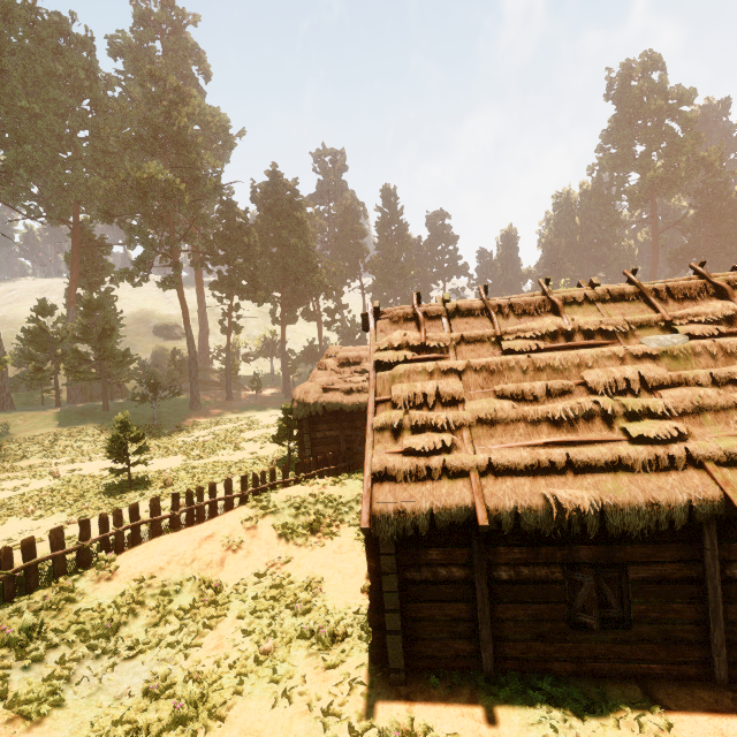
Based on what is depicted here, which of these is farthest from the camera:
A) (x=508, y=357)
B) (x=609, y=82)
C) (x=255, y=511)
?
(x=609, y=82)

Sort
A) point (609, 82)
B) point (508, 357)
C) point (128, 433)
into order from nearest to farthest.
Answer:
point (508, 357) < point (128, 433) < point (609, 82)

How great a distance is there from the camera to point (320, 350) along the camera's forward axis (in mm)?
57688

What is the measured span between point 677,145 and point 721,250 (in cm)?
1879

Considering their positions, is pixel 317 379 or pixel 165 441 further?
pixel 165 441

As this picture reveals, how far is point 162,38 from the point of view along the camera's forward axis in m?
53.4

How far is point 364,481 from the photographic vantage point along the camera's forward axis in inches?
287

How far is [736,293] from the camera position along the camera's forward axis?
9.46 metres

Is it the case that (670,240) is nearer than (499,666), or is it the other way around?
(499,666)

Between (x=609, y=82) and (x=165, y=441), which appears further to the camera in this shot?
(x=609, y=82)

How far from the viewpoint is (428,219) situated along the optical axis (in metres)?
76.7

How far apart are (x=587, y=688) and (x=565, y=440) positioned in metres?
4.39

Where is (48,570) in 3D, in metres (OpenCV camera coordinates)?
(-8.67, 5.48, 9.99)

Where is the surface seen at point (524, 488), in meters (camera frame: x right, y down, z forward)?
(2.88, 2.22, 6.81)

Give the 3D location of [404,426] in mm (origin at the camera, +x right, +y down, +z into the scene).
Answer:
(799, 1281, 8117)

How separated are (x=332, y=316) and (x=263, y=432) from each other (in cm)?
3139

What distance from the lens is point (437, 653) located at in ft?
23.7

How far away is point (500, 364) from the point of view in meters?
8.83

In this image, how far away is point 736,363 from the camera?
314 inches

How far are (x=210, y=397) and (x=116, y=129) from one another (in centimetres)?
3445

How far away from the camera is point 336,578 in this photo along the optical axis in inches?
424

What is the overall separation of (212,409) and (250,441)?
17205 millimetres

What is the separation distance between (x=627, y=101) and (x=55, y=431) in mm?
95104
